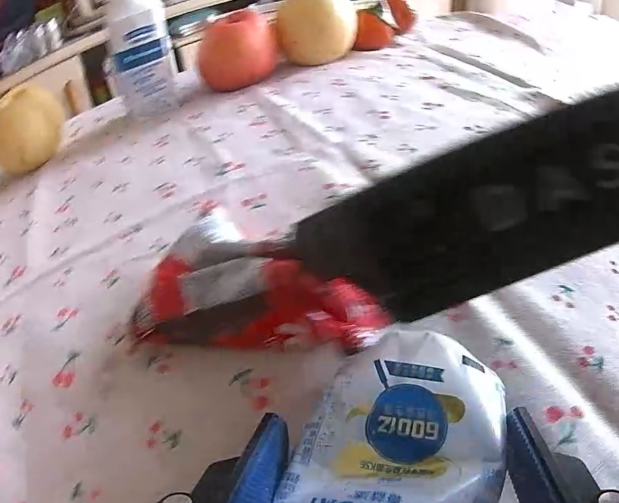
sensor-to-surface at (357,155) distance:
9.8 in
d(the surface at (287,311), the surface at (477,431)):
2.9 in
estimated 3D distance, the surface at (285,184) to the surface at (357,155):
1.9 in
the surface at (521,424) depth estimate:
3.5 in
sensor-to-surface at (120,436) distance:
5.4 in
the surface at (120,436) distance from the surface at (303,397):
2.8 in
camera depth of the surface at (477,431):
3.6 in
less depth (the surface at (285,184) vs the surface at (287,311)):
the surface at (287,311)
